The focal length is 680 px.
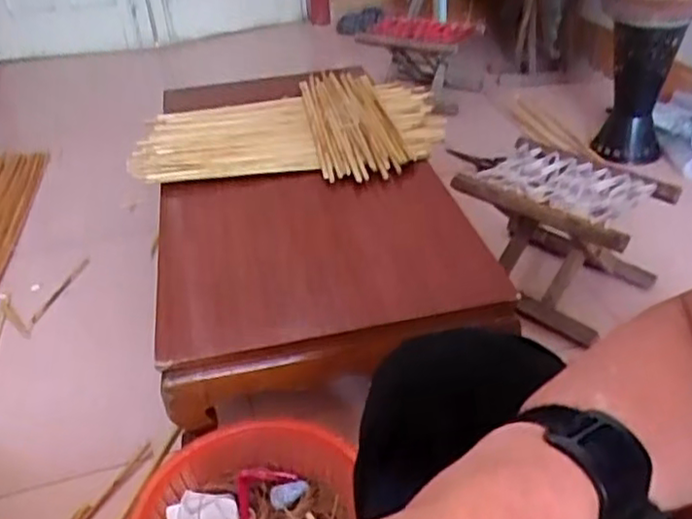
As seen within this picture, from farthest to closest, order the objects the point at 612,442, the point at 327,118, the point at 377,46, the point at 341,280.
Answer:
the point at 377,46, the point at 327,118, the point at 341,280, the point at 612,442

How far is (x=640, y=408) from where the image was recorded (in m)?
0.284

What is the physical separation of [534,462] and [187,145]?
1.113 metres

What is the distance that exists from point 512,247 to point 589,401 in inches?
35.21

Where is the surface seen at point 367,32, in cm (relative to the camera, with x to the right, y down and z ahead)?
(6.2, -63.7, 192.6)

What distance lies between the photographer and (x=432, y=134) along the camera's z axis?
1257mm

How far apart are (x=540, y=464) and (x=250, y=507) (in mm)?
619

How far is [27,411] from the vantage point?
3.517 ft

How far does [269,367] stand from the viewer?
0.821 m

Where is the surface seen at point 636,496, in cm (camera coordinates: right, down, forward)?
(11.5, 9.4, 26.6)

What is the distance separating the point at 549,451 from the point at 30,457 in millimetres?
999

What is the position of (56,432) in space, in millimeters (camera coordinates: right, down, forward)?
(-459, 275, 1084)

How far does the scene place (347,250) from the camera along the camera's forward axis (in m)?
1.074

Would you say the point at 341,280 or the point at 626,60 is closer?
the point at 341,280

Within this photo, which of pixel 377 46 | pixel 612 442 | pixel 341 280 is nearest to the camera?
pixel 612 442

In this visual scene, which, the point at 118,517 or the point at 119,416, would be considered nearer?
the point at 118,517

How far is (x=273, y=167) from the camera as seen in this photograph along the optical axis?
1.180 metres

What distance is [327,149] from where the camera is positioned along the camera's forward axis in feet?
4.012

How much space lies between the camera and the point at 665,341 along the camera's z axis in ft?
1.062

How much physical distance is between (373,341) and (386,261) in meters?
0.296

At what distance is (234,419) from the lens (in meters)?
0.859

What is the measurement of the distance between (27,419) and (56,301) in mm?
212

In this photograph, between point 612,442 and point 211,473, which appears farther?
point 211,473
